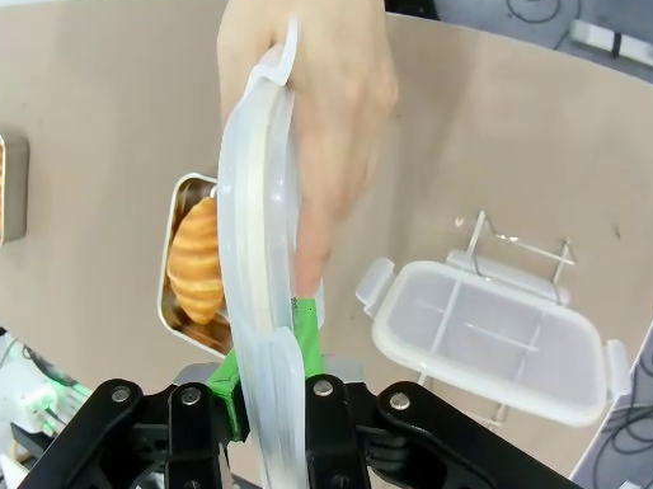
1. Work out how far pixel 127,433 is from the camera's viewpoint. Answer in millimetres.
About 99 mm.
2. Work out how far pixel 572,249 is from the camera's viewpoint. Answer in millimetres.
About 393 mm.
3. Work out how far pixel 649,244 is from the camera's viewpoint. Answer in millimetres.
About 364 mm.
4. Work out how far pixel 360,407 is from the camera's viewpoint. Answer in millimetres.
About 108 mm.
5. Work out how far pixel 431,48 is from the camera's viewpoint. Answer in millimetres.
About 401 mm.
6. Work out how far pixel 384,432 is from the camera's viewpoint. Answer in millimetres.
About 101 mm.
